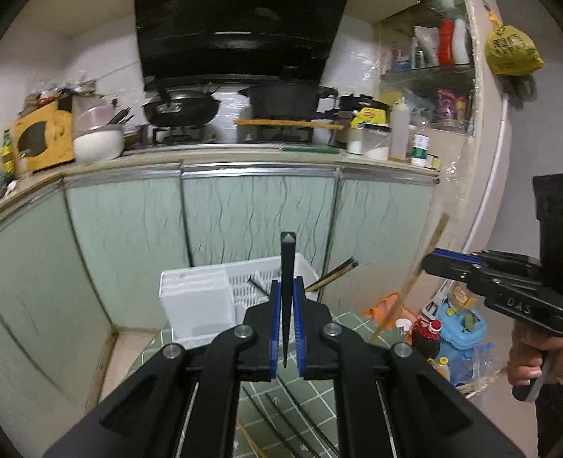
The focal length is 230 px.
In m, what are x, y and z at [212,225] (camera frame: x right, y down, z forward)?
(-0.203, -0.010, 0.651)

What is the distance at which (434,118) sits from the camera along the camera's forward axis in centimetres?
71.8

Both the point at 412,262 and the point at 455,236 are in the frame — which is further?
the point at 412,262

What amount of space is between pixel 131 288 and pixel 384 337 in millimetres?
825

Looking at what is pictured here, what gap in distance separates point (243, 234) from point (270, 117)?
1.469 feet

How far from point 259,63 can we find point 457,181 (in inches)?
38.67

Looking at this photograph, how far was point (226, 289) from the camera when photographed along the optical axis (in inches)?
12.08

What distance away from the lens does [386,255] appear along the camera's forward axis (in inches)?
31.95

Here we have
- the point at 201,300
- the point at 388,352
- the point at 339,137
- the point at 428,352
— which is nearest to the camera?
the point at 388,352

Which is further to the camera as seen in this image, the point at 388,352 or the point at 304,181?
the point at 304,181

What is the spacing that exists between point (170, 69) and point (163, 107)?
1.376 ft

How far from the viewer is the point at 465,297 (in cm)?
66.5

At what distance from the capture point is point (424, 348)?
1.944 feet

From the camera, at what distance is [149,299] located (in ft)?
2.36

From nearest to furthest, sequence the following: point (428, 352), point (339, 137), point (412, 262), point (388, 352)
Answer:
1. point (388, 352)
2. point (428, 352)
3. point (412, 262)
4. point (339, 137)

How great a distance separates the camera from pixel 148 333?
80.0cm

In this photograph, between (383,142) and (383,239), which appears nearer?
(383,142)

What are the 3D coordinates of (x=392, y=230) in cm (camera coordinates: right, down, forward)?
(40.7, 0.5, 76.6)

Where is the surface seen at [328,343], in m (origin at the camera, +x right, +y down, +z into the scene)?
(0.017, 0.041, 0.072)

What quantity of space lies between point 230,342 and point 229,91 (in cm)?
119.2

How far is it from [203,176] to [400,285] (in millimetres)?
918

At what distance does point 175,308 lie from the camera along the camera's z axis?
11.47 inches

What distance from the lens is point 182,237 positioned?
64.6cm
